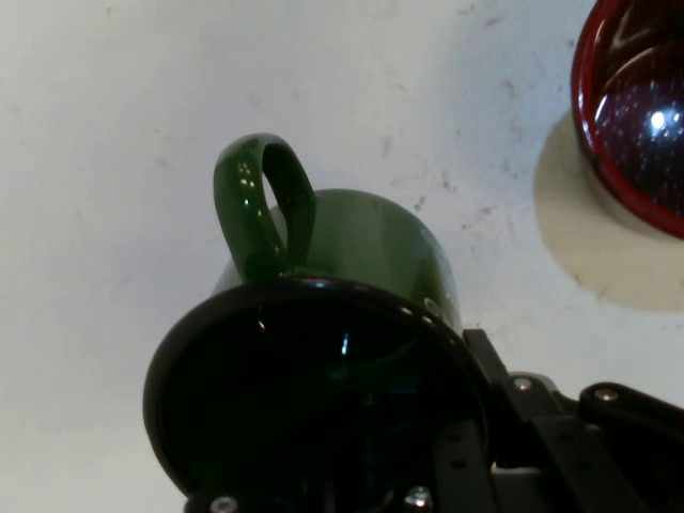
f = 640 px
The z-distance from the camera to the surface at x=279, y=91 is 33.4 centimeters.
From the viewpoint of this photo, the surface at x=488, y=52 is 30.1 centimeters away.
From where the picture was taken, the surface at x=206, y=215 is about 34.7 centimeters away.
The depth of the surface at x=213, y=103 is 34.6 centimeters.
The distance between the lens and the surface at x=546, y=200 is 29.4 centimeters.
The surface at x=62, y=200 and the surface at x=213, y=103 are 10.9 centimeters apart.
